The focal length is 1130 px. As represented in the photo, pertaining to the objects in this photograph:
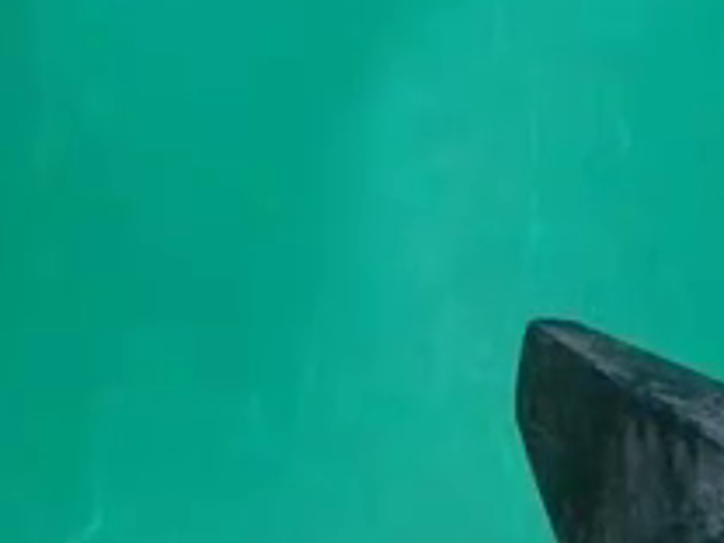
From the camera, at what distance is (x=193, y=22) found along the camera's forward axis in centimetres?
33.1

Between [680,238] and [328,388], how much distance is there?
0.087 meters

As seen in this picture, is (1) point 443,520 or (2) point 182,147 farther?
(2) point 182,147

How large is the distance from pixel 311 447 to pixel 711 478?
0.622 feet

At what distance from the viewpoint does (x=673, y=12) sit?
305 millimetres

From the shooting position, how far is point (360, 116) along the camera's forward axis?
30.8cm

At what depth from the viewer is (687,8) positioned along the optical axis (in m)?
0.305

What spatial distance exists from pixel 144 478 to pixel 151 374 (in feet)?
0.087

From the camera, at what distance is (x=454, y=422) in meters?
0.270

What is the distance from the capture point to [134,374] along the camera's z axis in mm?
287

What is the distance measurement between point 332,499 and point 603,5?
146 mm

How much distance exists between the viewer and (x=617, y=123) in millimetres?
294

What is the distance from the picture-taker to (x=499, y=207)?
29.1 cm

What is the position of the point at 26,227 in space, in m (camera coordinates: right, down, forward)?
(-0.095, -0.012, 0.311)

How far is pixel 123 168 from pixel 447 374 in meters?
0.107

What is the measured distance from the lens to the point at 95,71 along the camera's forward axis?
330mm

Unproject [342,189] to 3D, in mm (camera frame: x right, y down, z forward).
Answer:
(-6, -21, 299)

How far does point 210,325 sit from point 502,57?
10.4cm

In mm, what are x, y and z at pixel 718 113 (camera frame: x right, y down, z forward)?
(81, -38, 292)
